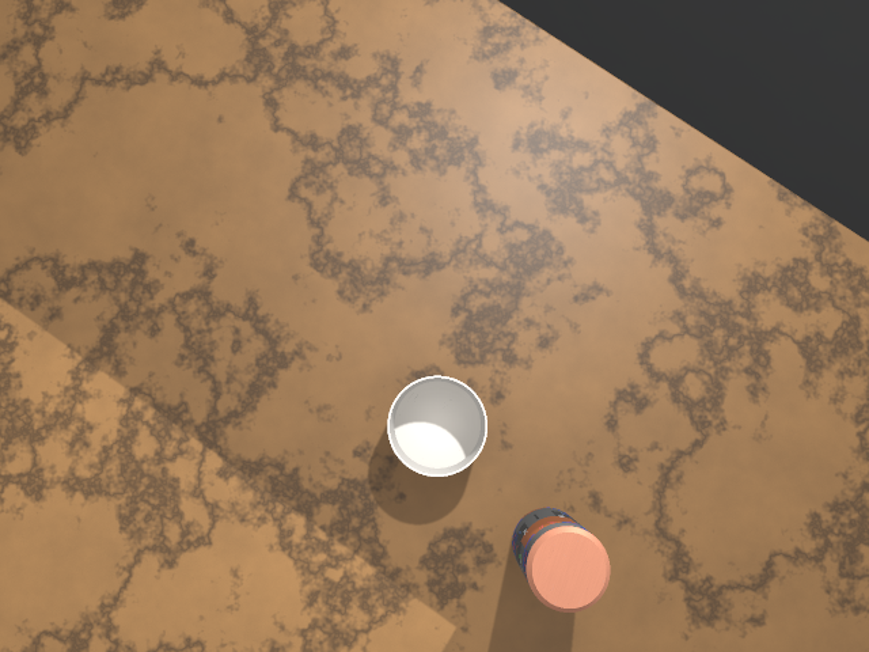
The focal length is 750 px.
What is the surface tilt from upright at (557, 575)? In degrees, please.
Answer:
90 deg
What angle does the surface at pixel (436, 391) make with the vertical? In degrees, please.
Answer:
90 deg
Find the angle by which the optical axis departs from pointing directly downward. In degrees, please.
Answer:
6 deg
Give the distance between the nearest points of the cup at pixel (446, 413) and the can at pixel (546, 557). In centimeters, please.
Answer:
7 cm
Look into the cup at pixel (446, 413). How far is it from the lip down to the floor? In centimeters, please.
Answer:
6 cm
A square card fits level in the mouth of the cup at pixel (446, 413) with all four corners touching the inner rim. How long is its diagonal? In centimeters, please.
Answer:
8 cm
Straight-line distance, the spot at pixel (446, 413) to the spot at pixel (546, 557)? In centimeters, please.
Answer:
18 cm
